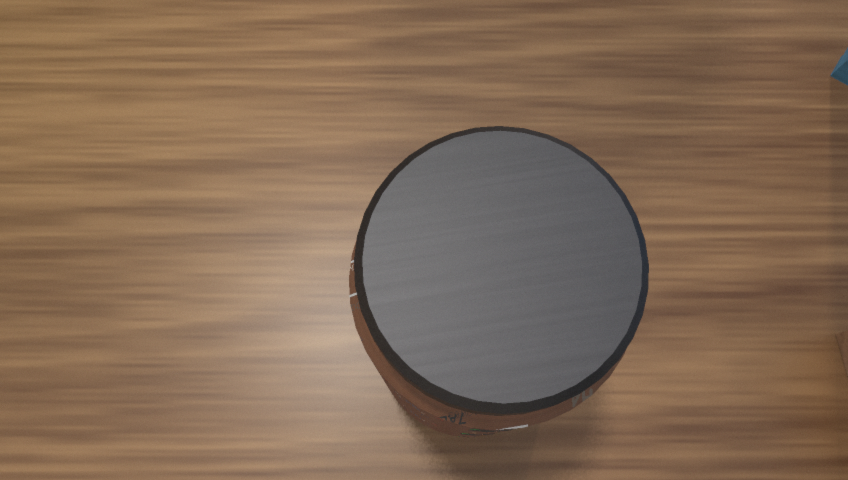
Prompt: Now determine: point column 477, row 223 or point column 673, row 231, which is farther from the camera?
Response: point column 673, row 231

Prompt: How much farther than point column 441, row 269 is point column 666, row 268 from the camera? Round it.
Response: 15 centimeters

Prompt: Depth of point column 658, row 320 minus depth of point column 353, row 305? Round it.
Response: 13 centimeters

Prompt: Judge whether the jar at column 497, row 280 lies more than 9.1 centimeters away from the camera. (yes/no)
Response: yes

Prompt: point column 567, row 211 further than 11 centimeters from cam
(yes/no)
Response: yes

